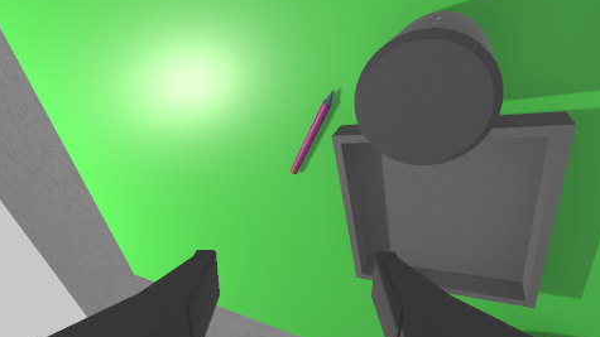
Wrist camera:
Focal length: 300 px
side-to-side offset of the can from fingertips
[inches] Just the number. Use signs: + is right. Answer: 2.7
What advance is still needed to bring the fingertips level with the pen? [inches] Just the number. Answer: 8.5
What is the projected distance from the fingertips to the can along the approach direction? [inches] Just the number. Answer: 2.5
